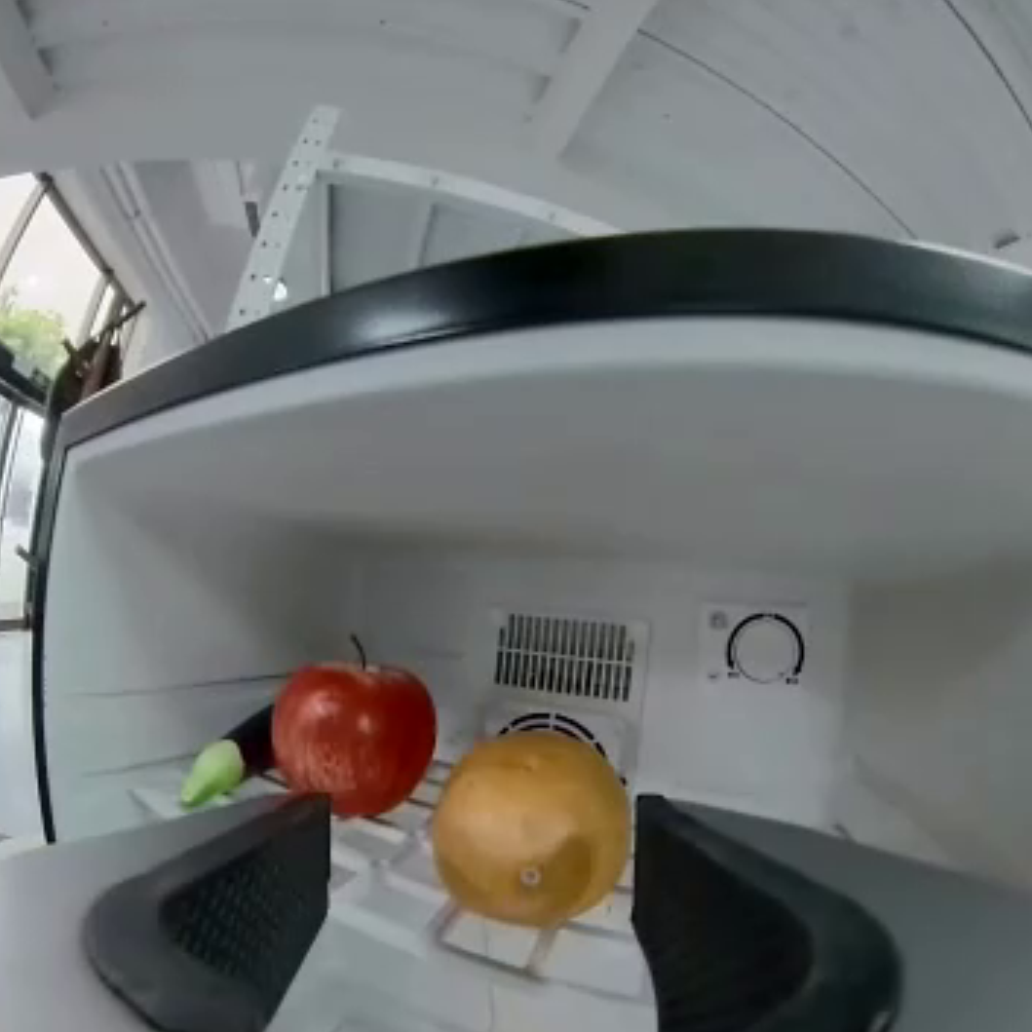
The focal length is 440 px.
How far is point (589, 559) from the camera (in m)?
0.27
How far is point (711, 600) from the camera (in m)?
0.24
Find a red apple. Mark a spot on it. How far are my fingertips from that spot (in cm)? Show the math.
Where the fingertips would meet: at (448, 788), depth ≈ 10.7 cm
Red apple: at (358, 735), depth ≈ 17.6 cm
Ahead = object depth - fingertip depth = 17.6 - 10.7 = 6.9 cm
Right of the fingertips ≈ -4.2 cm
Down from the fingertips ≈ 1.2 cm
Distance = sqrt(ahead^2 + right^2 + down^2) = sqrt(6.9^2 + (-4.2)^2 + 1.2^2) = 8.2 cm
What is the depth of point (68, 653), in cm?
15.9
